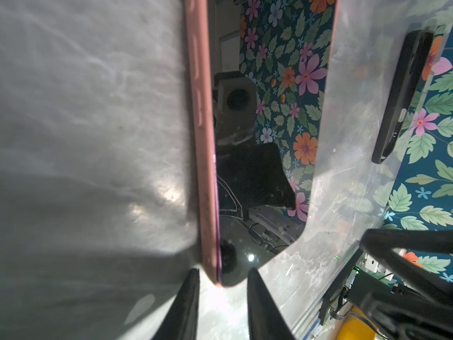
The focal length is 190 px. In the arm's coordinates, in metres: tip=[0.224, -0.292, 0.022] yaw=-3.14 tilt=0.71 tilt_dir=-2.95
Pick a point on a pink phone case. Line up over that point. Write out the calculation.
Pink phone case: pixel (198, 114)
Where the gripper would land: (223, 280)
Offset right in the picture ≈ -0.007 m
Offset up in the picture ≈ 0.074 m
Picture right, in the arm's axes = (cos(yaw), sin(yaw)) = (cos(-3.14), sin(-3.14)) = (-1.000, -0.002)
Picture up, in the arm's axes = (-sin(yaw), cos(yaw)) = (0.002, -1.000)
Move = offset right × picture right + offset up × picture up = -0.007 × (-1.000, -0.002) + 0.074 × (0.002, -1.000) = (0.007, -0.074) m
New position = tip + move = (0.224, -0.292) + (0.007, -0.074) = (0.231, -0.366) m
Length of the move = √(0.007² + (-0.074)²) = 0.074 m
Already lined up (within 0.02 m)? 0.074 ≥ 0.02, so no
